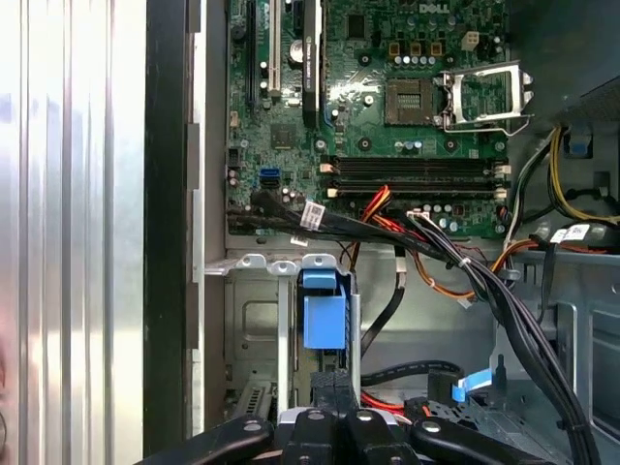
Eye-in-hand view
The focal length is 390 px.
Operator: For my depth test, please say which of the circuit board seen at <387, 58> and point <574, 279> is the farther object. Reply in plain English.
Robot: The circuit board seen at <387, 58> is farther.
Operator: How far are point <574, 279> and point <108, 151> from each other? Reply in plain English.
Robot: Around 387 millimeters.
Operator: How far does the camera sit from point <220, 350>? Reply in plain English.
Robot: About 324 millimeters from the camera.
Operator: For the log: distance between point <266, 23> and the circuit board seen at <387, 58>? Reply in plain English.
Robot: roughly 110 millimeters
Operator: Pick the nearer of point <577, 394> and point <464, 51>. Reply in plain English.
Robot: Point <577, 394> is in front.
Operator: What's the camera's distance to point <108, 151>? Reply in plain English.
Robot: It's 351 millimeters away.
